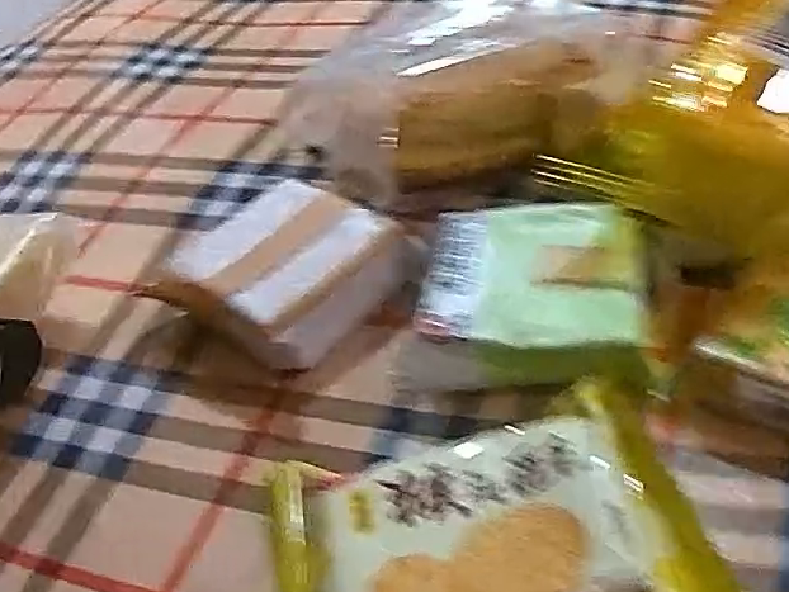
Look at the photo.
Question: Which way should a virtual pan shift the view, right or left, so that the yellow biscuit packet at pixel (515, 564) drifts toward the edge?
Answer: Left

Question: Suppose two copies of the yellow biscuit packet at pixel (515, 564) slid sideways at the same speed in opposite directions. Which way, right or left, is the one that exits the photo first going?
Answer: Right

